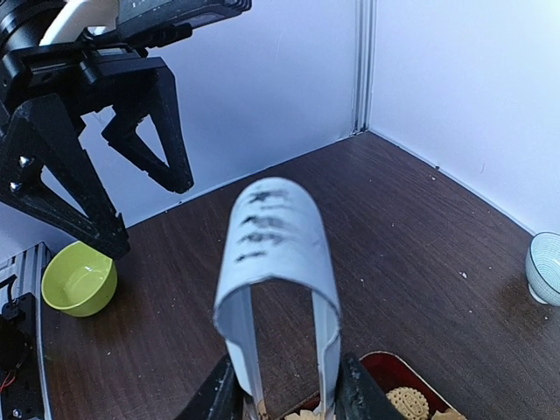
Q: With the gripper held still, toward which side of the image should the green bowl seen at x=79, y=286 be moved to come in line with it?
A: right
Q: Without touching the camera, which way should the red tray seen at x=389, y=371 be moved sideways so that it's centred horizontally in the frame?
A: left
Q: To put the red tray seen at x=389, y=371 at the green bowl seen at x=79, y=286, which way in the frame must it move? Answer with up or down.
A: up
